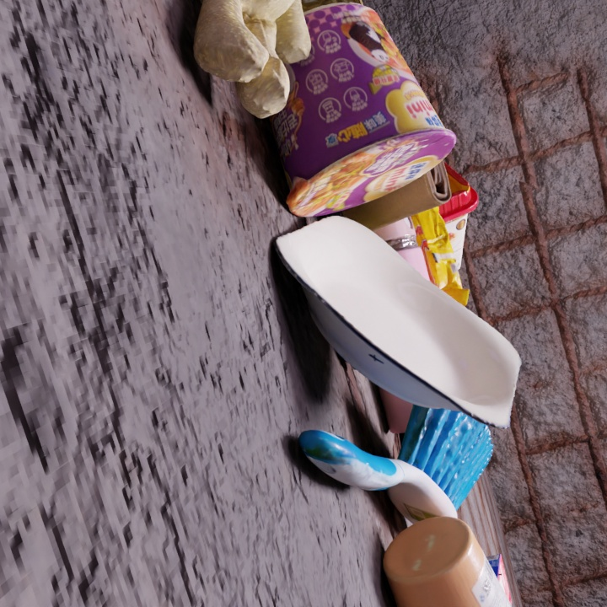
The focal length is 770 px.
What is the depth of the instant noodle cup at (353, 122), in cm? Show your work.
Opposite edges: (337, 2), (337, 213)
True span: about 13.1 cm
Apparent span = 213 - 2 = 211 px
Depth = focal length * true span / apparent span = 770 * 13.1 / 211 = 47.8 cm
